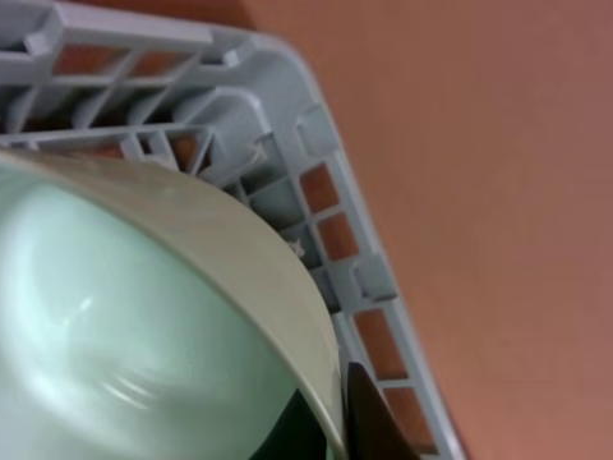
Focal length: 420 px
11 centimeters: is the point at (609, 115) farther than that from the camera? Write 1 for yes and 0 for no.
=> 1
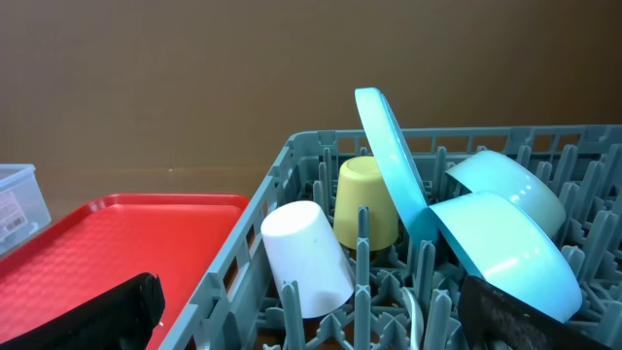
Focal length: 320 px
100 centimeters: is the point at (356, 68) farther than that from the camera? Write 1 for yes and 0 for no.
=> 0
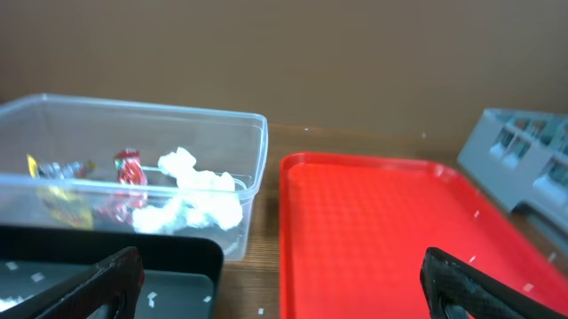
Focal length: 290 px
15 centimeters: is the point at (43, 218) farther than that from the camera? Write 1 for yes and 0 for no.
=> 1
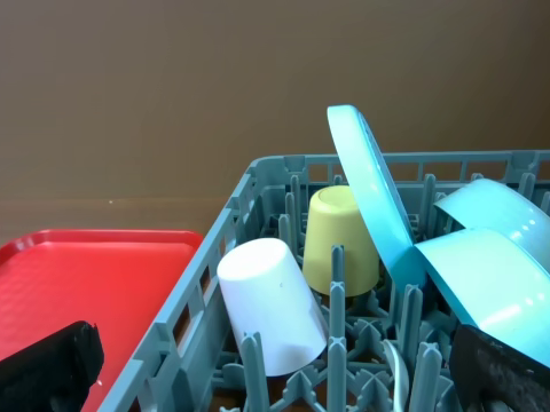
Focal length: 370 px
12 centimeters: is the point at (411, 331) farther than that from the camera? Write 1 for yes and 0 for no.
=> 1
